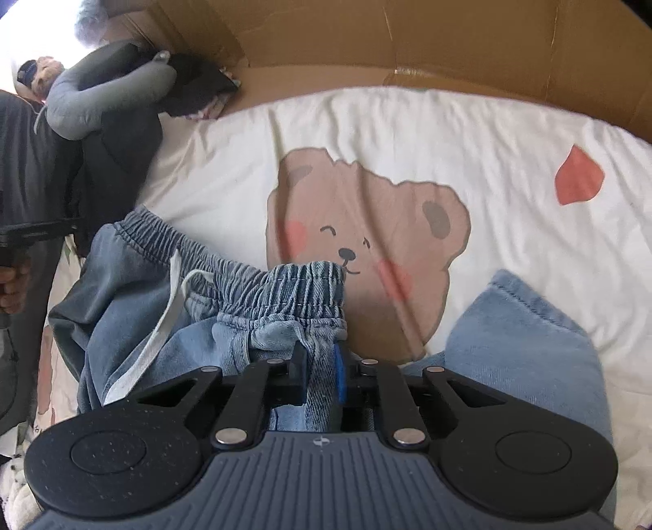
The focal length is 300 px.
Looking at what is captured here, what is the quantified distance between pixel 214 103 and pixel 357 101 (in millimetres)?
267

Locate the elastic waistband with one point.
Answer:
(281, 287)

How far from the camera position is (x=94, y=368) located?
222 mm

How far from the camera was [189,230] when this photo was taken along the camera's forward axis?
1.132ft

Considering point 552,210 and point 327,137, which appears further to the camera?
point 327,137

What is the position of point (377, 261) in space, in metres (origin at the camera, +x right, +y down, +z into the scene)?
(0.047, -0.013, 0.256)

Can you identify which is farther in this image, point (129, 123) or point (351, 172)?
point (129, 123)

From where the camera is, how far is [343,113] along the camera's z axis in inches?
12.61

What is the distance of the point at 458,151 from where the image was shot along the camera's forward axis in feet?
0.865

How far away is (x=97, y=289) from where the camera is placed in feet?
0.896

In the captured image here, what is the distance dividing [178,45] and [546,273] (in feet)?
2.345

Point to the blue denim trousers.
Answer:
(244, 326)

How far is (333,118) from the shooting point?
0.323m

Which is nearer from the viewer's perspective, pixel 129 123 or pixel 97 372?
pixel 97 372

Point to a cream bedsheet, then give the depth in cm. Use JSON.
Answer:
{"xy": [407, 130], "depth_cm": 28.9}

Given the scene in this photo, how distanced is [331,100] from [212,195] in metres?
0.189

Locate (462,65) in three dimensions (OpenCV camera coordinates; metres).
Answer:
(0.180, -0.270, 0.289)

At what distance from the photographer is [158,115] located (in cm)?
37.8

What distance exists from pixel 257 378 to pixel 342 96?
13.89 inches

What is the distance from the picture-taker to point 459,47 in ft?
0.869
